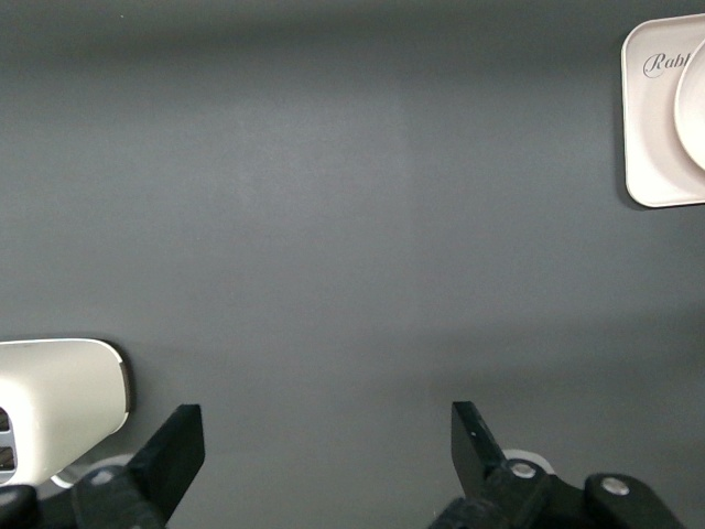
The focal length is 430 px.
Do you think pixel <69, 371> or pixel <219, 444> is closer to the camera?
pixel <69, 371>
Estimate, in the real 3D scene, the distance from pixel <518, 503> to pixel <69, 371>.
54.9 centimetres
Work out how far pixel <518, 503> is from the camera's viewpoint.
9.3 centimetres
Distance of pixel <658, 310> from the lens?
54.5 centimetres
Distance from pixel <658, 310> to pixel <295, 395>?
48.7 centimetres
